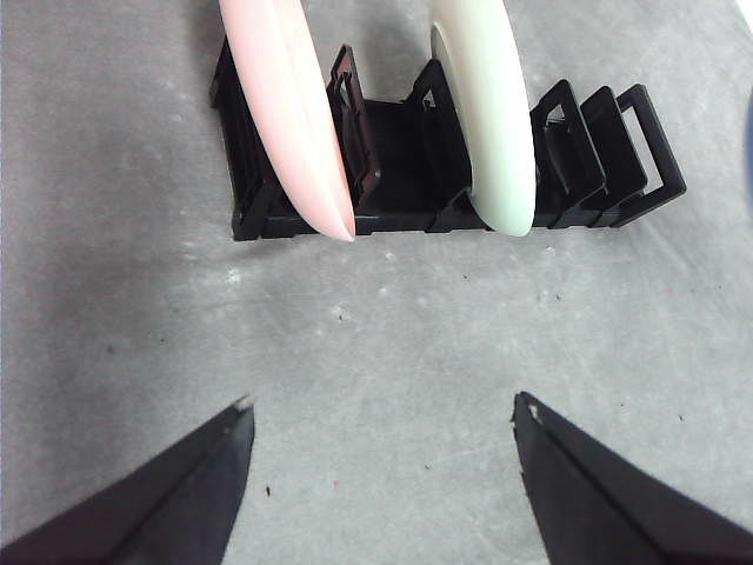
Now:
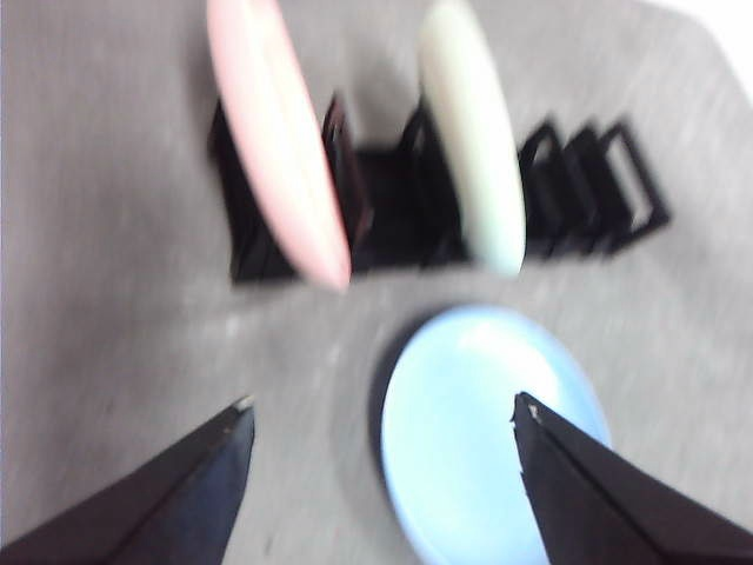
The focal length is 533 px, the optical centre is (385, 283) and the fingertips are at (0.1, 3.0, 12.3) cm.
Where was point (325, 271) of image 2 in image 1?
[329, 227]
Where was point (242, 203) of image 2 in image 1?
[246, 155]
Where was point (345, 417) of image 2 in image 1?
[346, 373]
